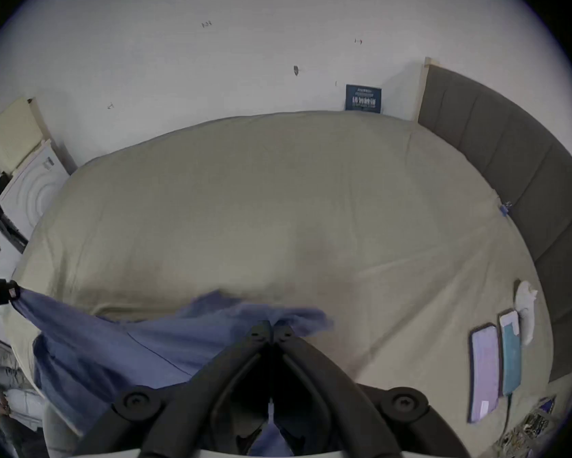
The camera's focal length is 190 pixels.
distance camera to the spot at (277, 79) (mm) = 680
closest to lens, the spot at (388, 250) or the spot at (345, 77) = spot at (388, 250)
depth at the spot at (154, 248) (mm) = 314
sensor-to-spot at (189, 264) distance (mm) = 293
the spot at (229, 147) camera depth (mm) = 546
depth to the spot at (217, 252) (mm) = 305
straight-line distance the spot at (277, 79) to the spot at (345, 77) (mm) = 296
